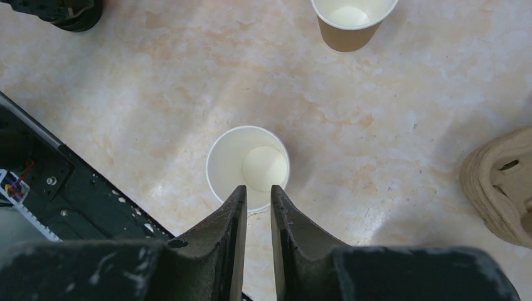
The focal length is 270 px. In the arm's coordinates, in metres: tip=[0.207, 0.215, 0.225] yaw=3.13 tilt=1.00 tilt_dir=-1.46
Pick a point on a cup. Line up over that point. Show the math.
Cup: at (248, 160)
Going straight down, the gripper lands at: (293, 187)
Error right in the image ≈ -0.061 m
Error up in the image ≈ 0.036 m
Image right, in the arm's axes = (cos(yaw), sin(yaw)) = (cos(3.13), sin(3.13)) = (-1.000, 0.012)
Image up, in the arm's axes = (-sin(yaw), cos(yaw)) = (-0.012, -1.000)
Move = error right * image right + error up * image up = -0.061 * (-1.000, 0.012) + 0.036 * (-0.012, -1.000) = (0.061, -0.037) m
Target = tip + move = (0.207, 0.215) + (0.061, -0.037) = (0.268, 0.178) m
Length of the move = sqrt(0.061^2 + (-0.037)^2) = 0.071 m
Lined up before moving (within 0.02 m)? 0.071 >= 0.02, so no
